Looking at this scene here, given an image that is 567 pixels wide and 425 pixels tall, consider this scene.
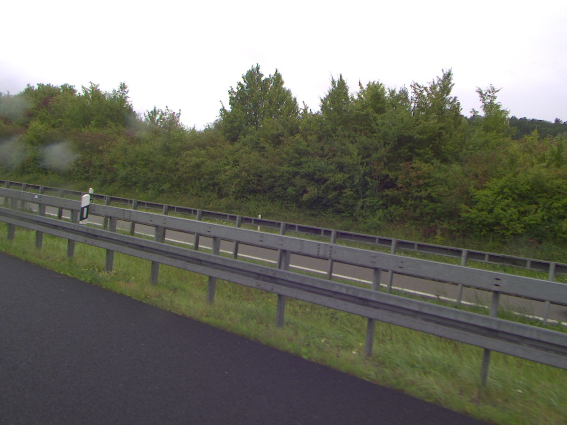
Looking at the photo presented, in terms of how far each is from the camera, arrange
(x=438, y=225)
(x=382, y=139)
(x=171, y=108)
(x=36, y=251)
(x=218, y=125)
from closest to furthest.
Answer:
(x=36, y=251) → (x=438, y=225) → (x=382, y=139) → (x=218, y=125) → (x=171, y=108)

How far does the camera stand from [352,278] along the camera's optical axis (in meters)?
9.72

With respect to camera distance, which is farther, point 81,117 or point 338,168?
point 81,117

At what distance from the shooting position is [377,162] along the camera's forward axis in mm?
23559

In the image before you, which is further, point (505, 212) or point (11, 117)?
point (11, 117)

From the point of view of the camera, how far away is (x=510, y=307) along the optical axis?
673 cm

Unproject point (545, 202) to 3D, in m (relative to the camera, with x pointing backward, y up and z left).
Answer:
(-18.28, 0.48, -12.21)

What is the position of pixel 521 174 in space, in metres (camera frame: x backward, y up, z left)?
(-18.30, 1.69, -11.10)

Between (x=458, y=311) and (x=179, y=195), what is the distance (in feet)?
88.4

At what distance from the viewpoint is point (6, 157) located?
158ft

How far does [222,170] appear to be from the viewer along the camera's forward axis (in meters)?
29.2

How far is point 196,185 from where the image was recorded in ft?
101

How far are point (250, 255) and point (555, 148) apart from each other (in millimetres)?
18730

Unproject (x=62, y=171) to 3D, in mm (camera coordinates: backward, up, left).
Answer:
(-40532, 3877, 21594)

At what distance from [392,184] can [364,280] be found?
56.3 ft

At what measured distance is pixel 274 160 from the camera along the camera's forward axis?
88.5ft

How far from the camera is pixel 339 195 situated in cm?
2464

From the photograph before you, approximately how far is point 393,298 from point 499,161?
56.4ft

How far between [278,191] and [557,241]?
15.5m

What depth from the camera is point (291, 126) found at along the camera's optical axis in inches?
1125

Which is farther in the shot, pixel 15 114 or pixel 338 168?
pixel 15 114

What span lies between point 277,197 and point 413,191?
909 cm

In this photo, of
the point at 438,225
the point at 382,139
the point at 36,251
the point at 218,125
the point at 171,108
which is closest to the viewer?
the point at 36,251
